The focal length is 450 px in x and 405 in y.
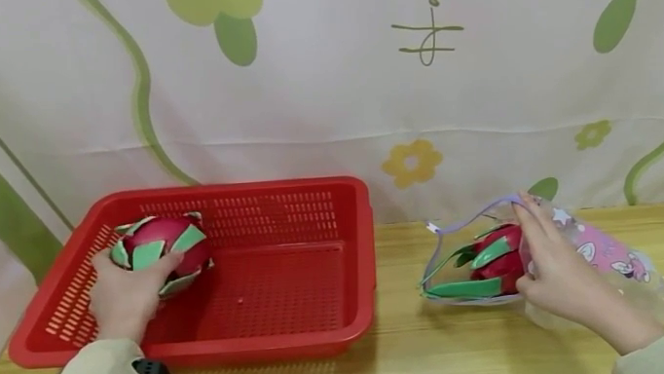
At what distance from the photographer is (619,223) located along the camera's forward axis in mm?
594

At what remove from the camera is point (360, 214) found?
538 millimetres

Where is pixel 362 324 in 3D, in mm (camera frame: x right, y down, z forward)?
(29, 147, 423)

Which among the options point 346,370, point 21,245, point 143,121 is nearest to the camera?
point 346,370

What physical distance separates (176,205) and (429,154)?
0.341m

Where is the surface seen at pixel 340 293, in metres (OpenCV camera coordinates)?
(0.010, 0.151, 0.569)

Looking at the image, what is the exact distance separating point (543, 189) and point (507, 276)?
215 mm

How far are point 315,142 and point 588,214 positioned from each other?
41.2 centimetres

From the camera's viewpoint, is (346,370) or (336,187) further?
(336,187)

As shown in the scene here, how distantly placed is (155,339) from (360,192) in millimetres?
320

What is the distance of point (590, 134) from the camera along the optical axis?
0.561 meters

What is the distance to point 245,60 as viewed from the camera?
0.491m

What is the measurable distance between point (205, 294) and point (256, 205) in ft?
0.484

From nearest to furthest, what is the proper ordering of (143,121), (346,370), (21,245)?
(346,370), (143,121), (21,245)

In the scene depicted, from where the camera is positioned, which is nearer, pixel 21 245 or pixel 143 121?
pixel 143 121

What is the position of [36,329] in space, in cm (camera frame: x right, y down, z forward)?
(-29.2, 16.0, 48.1)

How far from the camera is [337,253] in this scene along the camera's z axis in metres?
0.623

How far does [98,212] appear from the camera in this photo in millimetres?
602

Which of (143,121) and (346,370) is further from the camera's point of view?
(143,121)

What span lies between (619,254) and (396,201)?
11.57 inches

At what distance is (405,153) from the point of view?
58.5 centimetres

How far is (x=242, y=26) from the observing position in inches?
18.64

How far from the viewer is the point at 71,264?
54.0 centimetres
